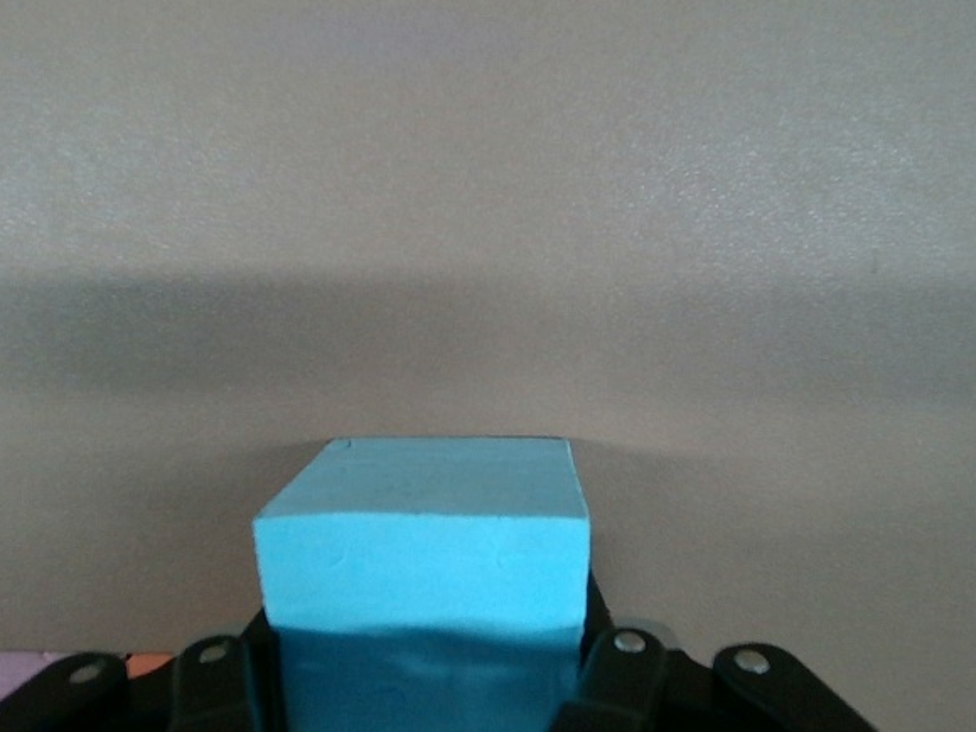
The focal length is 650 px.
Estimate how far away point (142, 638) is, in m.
0.180
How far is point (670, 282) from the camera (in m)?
0.165
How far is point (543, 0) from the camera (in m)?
0.157
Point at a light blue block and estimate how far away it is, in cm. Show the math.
Pixel: (423, 564)
Opposite edges: (263, 590), (585, 590)
Size in pixels = 585 - 263 = 322 px
Actual size ≈ 5.6 cm
Depth = focal length * actual size / size in pixels = 650 * 5.6 / 322 = 11.3 cm
